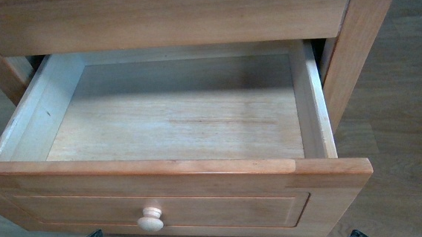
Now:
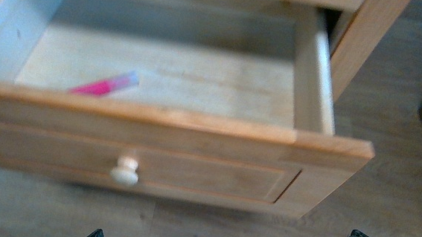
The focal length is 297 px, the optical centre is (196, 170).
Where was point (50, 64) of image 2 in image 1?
[76, 133]
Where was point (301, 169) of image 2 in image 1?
[309, 192]
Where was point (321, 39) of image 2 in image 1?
[310, 67]
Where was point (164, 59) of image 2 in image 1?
[174, 109]
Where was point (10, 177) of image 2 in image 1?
[55, 236]
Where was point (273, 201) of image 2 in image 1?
[294, 225]
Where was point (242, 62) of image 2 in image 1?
[244, 98]
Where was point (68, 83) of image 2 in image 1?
[94, 147]
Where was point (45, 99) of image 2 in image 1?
[74, 171]
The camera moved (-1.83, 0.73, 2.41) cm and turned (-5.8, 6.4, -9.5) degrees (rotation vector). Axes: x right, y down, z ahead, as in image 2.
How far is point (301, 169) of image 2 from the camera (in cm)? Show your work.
In image 1: (309, 192)
Lens distortion: small
With the camera's turn undone = (309, 192) rotated by (5.8, -6.4, 9.5) degrees = (270, 177)
Disparity in x = 270 - 301 = -31 px
Pixels from centre = 270 - 196 = 74 px
Depth = (focal length * move right - pixels from centre * move ahead) / disparity = (297 * (-1.83) - 74 * 2.41) / (-31) = (-543.51 - 178.34) / (-31) = -721.85 / (-31) = 23.3 cm
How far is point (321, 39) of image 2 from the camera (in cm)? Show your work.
In image 1: (310, 67)
Lens distortion: small
With the camera's turn undone = (310, 67) rotated by (5.8, -6.4, 9.5) degrees = (295, 55)
Disparity in x = 295 - 321 = -26 px
Pixels from centre = 295 - 196 = 99 px
Depth = (focal length * move right - pixels from centre * move ahead) / disparity = (297 * (-1.83) - 99 * 2.41) / (-26) = (-543.51 - 238.59) / (-26) = -782.1 / (-26) = 30.1 cm
